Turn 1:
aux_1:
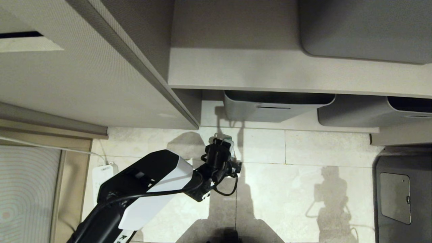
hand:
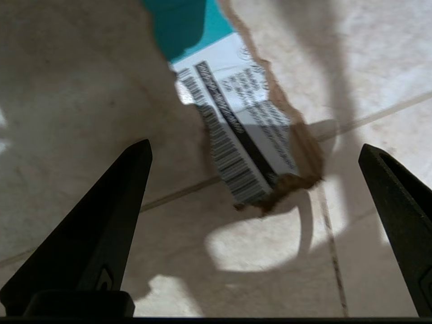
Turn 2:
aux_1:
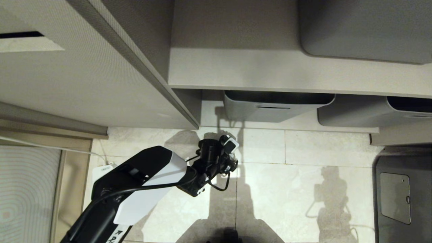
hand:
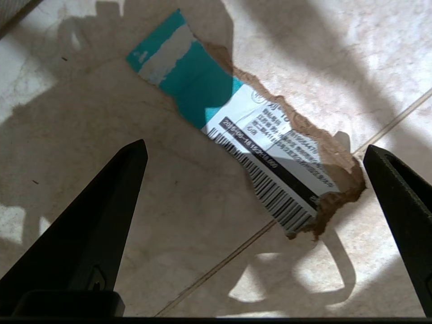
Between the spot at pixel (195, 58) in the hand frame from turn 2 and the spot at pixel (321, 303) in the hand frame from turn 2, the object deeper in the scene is the spot at pixel (321, 303) in the hand frame from turn 2.
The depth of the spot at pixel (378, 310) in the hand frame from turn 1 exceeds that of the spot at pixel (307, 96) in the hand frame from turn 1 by 46 mm.
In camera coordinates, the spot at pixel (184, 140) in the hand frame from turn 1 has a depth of 125 mm.
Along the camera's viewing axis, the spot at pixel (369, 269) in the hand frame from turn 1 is 164 mm out.
